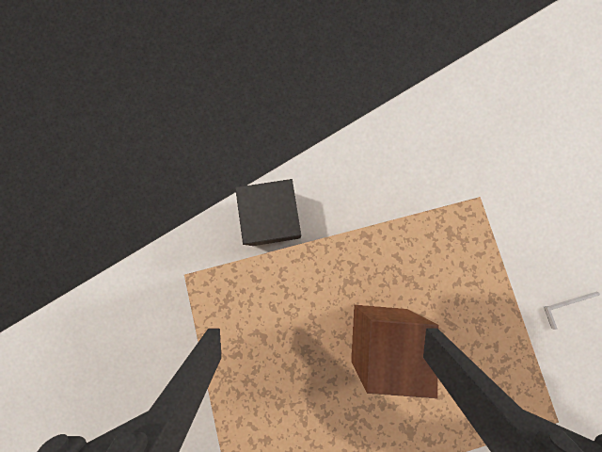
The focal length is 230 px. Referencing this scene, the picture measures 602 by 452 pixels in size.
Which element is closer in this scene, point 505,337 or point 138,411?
point 505,337

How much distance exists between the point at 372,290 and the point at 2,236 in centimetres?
176.1

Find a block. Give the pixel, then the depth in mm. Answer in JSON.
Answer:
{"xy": [268, 213], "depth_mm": 181}

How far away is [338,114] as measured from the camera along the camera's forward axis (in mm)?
1221

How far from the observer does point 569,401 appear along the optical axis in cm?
21.3

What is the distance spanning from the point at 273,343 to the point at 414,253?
109 mm

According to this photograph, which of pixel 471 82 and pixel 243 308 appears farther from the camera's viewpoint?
pixel 471 82

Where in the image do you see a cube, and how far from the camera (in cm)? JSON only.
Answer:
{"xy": [392, 351], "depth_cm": 11.6}

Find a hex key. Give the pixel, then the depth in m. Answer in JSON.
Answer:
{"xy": [565, 303], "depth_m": 0.219}

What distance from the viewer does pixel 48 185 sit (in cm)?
115.1

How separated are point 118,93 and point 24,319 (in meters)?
1.44

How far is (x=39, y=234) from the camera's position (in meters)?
1.12

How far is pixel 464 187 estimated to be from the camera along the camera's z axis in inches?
9.20

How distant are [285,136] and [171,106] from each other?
0.61 meters

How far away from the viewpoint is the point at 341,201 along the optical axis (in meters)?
0.23

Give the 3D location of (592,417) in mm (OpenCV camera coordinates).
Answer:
(263, 173, 212)

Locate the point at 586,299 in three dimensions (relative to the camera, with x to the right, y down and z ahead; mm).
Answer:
(272, 70, 224)

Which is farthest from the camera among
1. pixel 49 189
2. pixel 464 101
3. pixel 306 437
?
pixel 49 189

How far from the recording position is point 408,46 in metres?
1.27

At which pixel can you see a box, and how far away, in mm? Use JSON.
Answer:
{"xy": [308, 335], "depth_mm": 149}

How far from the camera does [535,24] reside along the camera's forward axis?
0.838 ft
